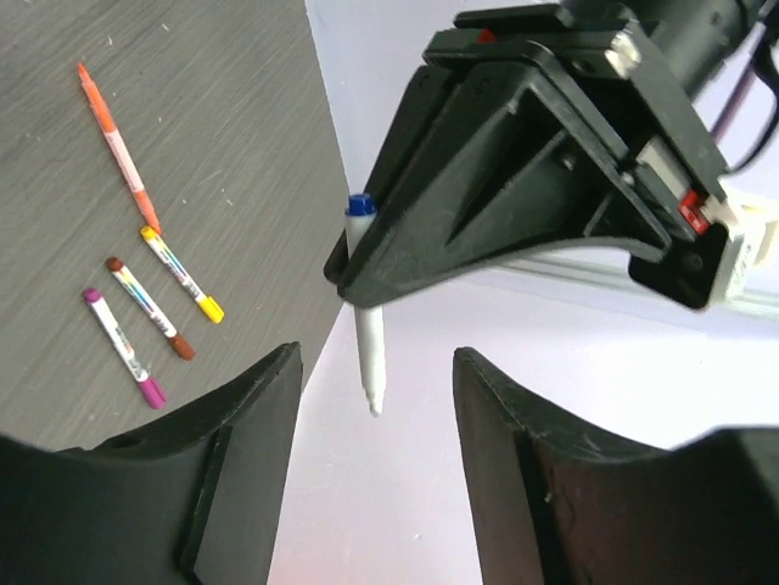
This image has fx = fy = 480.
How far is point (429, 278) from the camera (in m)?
0.152
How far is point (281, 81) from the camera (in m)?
0.535
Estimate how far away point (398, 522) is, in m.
0.663
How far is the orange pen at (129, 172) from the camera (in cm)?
33.9
